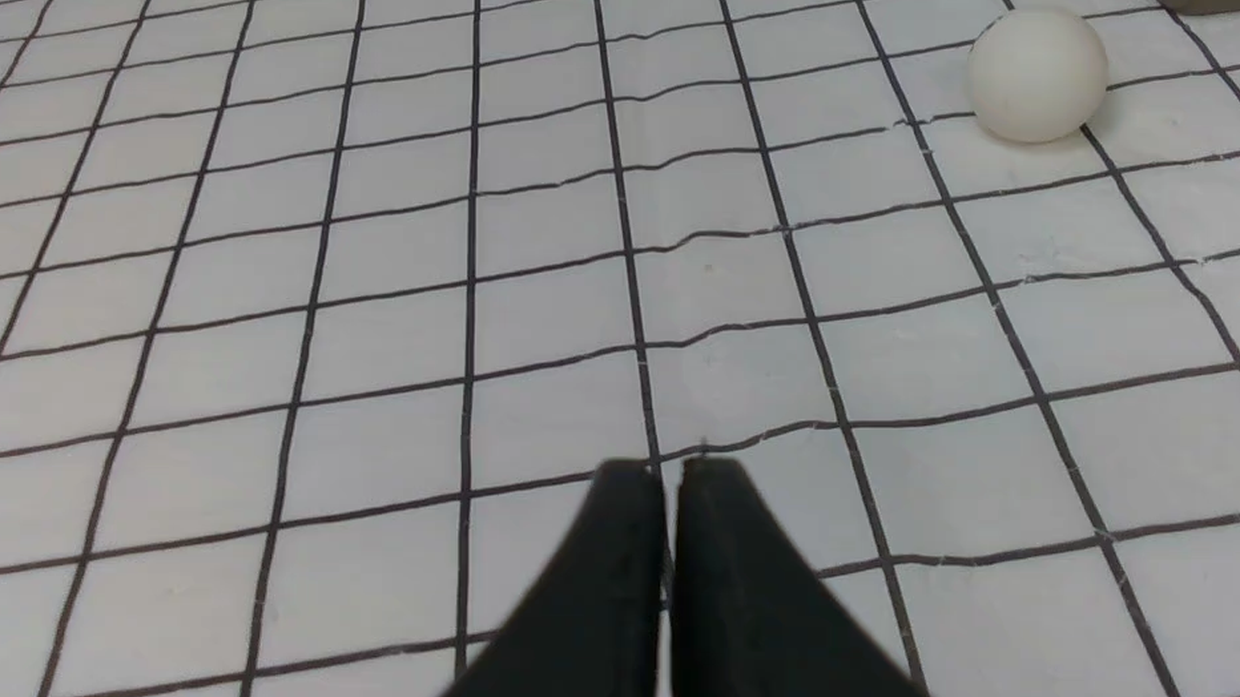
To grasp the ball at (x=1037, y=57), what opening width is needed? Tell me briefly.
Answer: The width across the ball at (x=1037, y=57) works out to 3.9 cm.
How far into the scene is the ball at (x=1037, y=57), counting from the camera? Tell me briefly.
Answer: The z-distance from the camera to the ball at (x=1037, y=57) is 34.4 cm.
